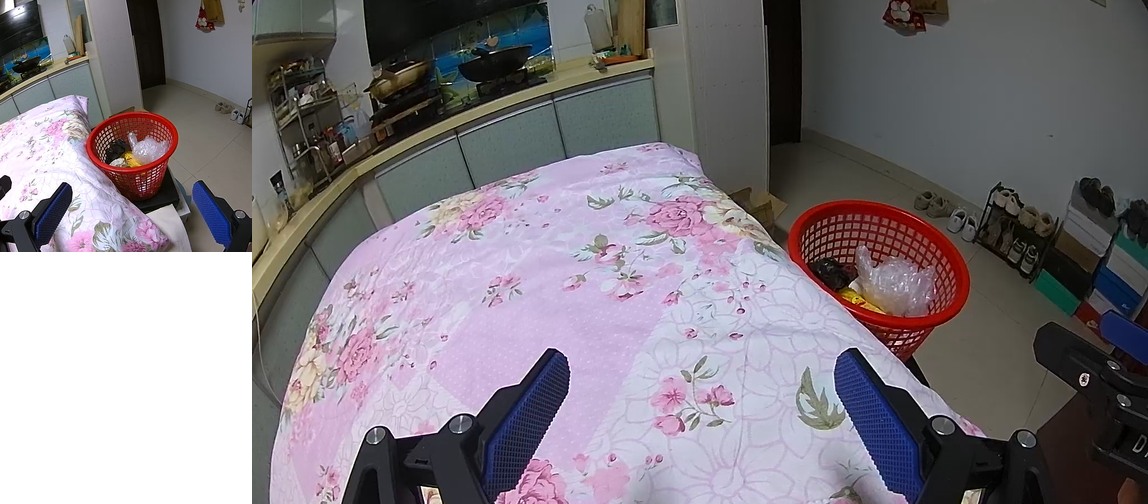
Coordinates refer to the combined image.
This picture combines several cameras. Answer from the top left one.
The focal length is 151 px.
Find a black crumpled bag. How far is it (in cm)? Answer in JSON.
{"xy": [116, 148], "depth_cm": 38.9}
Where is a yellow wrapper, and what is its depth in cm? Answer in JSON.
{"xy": [130, 158], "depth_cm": 37.7}
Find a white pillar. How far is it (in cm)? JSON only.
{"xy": [114, 54], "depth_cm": 98.5}
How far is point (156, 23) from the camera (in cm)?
174.8
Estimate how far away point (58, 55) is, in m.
1.377
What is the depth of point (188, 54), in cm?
175.3
